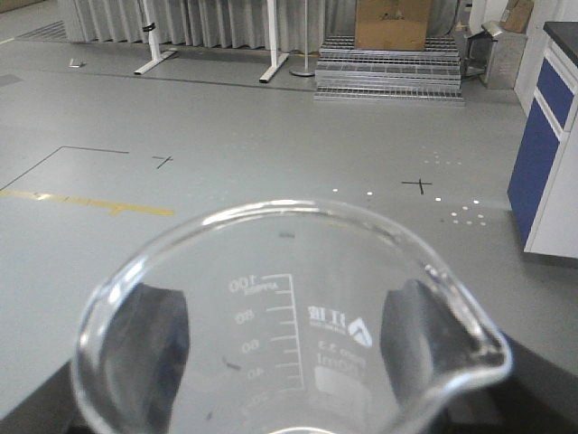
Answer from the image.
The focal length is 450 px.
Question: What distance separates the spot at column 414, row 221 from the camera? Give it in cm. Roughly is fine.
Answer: 189 centimetres

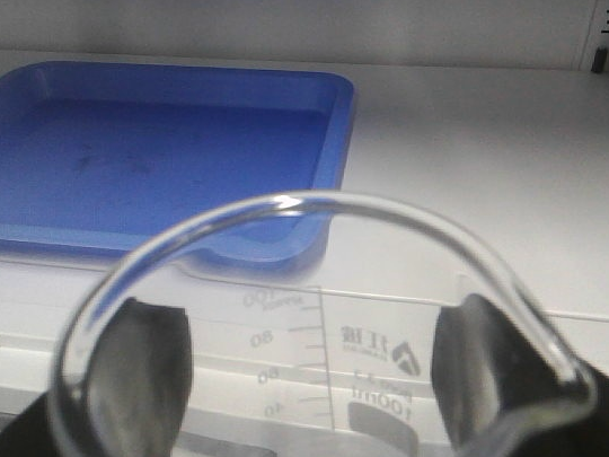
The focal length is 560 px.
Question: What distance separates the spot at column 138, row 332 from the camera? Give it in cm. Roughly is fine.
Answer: 10 centimetres

